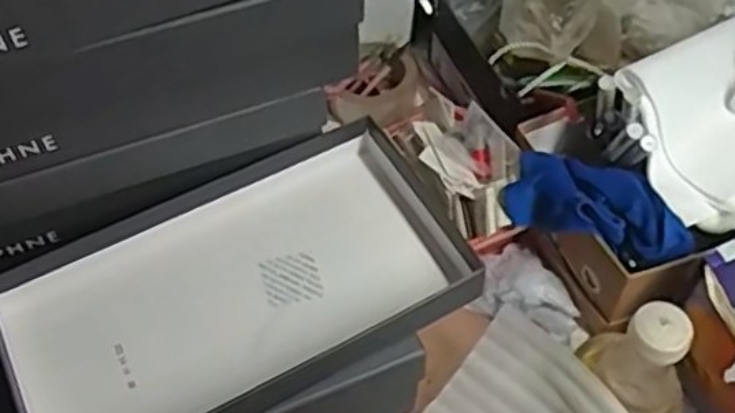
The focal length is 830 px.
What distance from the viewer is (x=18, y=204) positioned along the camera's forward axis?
1.799ft

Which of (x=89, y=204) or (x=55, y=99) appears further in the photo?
(x=89, y=204)

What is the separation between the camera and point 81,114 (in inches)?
20.08

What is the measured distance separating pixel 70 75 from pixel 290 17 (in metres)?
0.14

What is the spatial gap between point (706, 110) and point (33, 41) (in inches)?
22.40

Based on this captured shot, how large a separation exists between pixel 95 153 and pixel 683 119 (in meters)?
0.50

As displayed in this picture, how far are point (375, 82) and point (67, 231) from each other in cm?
45.2

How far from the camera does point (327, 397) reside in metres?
0.56

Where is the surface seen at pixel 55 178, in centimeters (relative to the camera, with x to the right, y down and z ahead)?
(-20.8, -1.9, 54.5)

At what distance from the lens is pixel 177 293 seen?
584mm

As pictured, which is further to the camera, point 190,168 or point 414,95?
point 414,95

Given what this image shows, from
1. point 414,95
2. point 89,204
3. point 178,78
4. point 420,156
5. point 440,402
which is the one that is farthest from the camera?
point 414,95

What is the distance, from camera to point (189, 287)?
1.925 ft

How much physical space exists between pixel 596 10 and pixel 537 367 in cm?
33.1

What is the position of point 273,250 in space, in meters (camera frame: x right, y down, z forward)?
(-0.069, 0.032, 0.604)

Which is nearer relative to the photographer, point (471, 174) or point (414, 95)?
point (471, 174)

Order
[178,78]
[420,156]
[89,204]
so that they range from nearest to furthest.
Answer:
[178,78]
[89,204]
[420,156]

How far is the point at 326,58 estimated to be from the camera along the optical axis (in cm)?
55.0

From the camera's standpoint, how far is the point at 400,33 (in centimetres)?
92.5

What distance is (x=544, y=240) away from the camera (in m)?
0.79

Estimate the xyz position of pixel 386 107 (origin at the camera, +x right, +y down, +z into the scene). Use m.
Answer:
(0.021, -0.111, 0.918)

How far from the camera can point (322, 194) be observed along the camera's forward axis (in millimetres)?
624

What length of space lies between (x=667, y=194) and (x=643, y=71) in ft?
0.37
